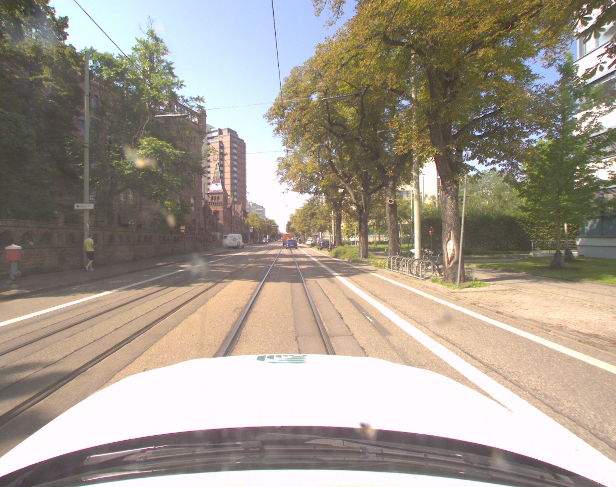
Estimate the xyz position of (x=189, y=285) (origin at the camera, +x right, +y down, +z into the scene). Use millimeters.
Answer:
(-4021, 1378, 10111)

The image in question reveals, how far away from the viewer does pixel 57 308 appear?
668 cm

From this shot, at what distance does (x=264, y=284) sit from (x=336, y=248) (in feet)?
68.0

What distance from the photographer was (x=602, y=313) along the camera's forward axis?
22.1 feet

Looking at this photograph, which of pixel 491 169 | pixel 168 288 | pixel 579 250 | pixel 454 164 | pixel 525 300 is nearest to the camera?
pixel 525 300

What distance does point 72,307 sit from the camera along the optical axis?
6.88 m

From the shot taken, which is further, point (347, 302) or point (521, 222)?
point (521, 222)

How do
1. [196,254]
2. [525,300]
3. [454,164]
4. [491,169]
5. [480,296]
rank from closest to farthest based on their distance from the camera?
[525,300]
[480,296]
[454,164]
[491,169]
[196,254]

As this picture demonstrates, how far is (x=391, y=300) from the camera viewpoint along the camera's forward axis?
7.95 m

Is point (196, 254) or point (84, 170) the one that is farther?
point (196, 254)

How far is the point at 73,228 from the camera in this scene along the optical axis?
14.2 metres

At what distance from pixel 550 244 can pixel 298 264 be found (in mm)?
20337

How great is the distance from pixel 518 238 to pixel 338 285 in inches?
844

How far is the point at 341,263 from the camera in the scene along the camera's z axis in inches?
779

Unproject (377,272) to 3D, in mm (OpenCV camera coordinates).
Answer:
(3120, 1310, 14846)

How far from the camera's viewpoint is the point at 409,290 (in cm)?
964

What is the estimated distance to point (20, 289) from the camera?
892 centimetres

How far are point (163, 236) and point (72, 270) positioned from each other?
11.6 m

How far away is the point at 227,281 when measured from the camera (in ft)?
36.6

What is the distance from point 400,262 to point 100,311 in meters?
12.2

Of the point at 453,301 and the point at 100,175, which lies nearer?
the point at 453,301

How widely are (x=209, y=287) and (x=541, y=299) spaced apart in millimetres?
8937

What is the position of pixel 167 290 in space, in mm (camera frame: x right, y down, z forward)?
(-4273, 1381, 9015)
